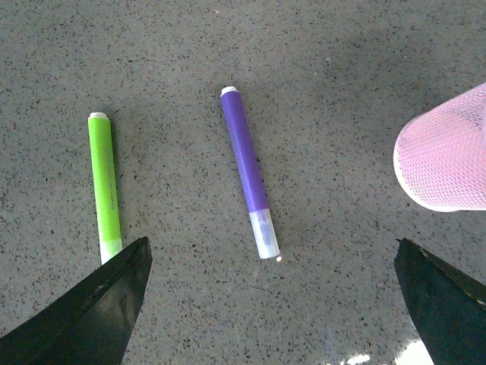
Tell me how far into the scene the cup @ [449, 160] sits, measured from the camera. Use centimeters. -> 18.0 cm
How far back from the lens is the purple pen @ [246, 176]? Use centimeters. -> 22.4 cm
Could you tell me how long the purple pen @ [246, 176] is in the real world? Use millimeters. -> 132 mm
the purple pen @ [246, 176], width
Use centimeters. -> 1.5 cm
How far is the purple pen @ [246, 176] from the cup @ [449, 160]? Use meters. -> 0.129 m
